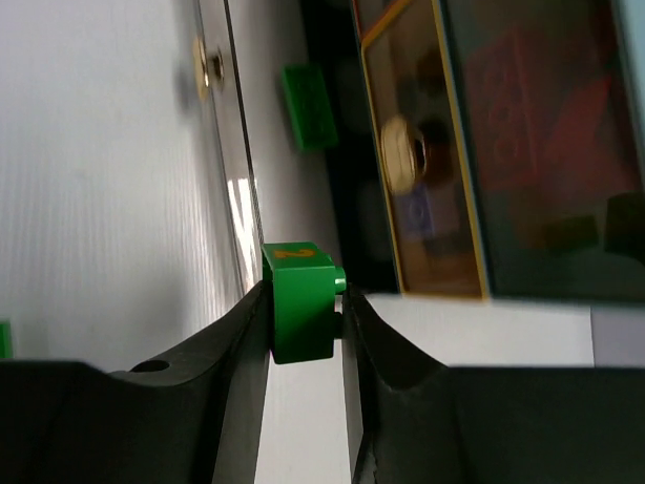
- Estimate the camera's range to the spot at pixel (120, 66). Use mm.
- I'd estimate 284 mm.
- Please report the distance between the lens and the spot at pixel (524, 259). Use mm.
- The camera is 172 mm from the spot at pixel (524, 259).
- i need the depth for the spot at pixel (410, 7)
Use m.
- 0.216 m from the camera.
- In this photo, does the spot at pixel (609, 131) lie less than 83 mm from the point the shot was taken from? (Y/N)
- N
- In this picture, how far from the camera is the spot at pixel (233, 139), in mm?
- Roughly 311 mm.
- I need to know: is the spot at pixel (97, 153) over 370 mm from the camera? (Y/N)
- N
